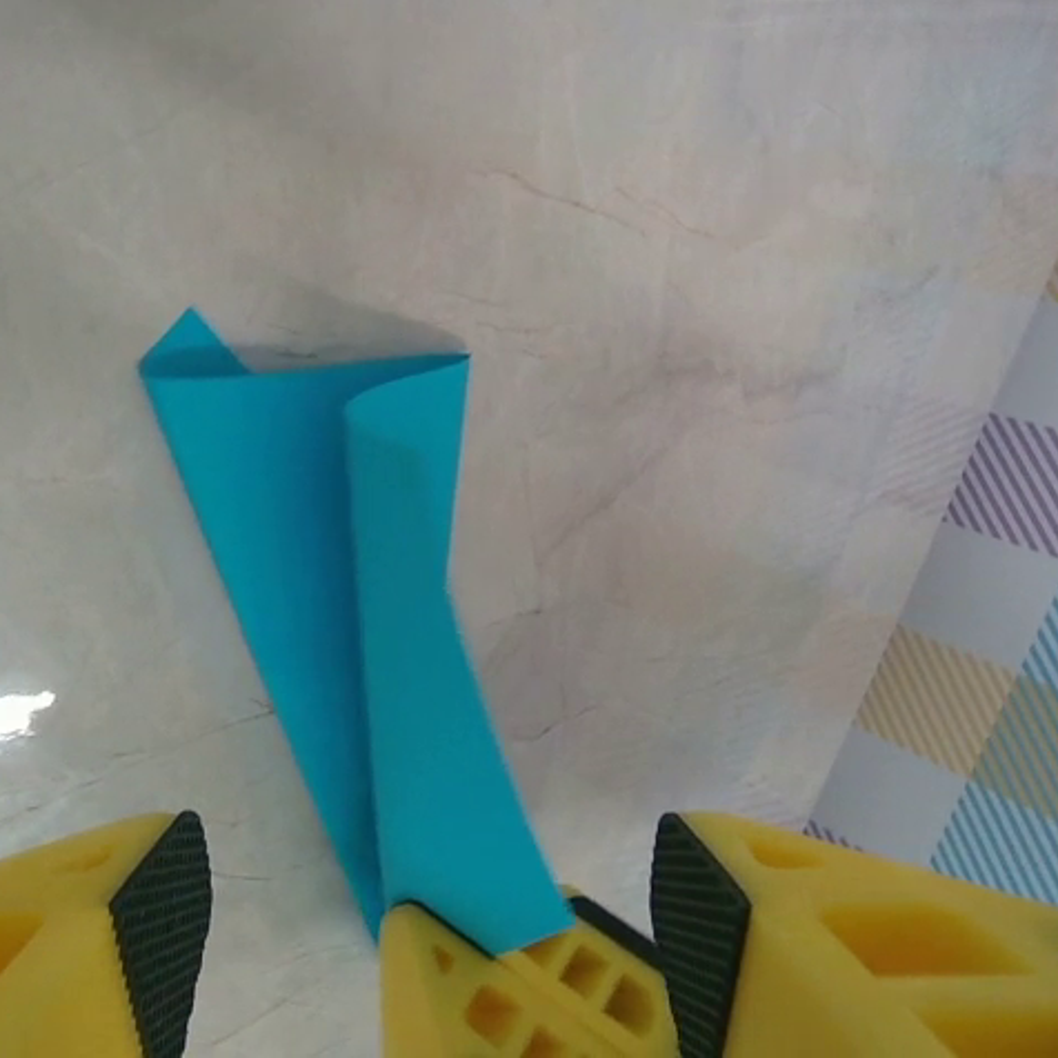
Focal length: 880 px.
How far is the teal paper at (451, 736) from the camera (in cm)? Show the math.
Real size ≈ 13.1 cm
Edges: (304, 370), (534, 941)
Size in pixels = sqrt((534 - 304)^2 + (941 - 370)^2) = 616 px
Distance from the camera = focal length * real size / size in pixels = 880 * 13.1 / 616 = 18.7 cm
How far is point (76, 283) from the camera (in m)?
0.131
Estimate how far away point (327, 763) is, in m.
0.210
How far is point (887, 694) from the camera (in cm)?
66.9
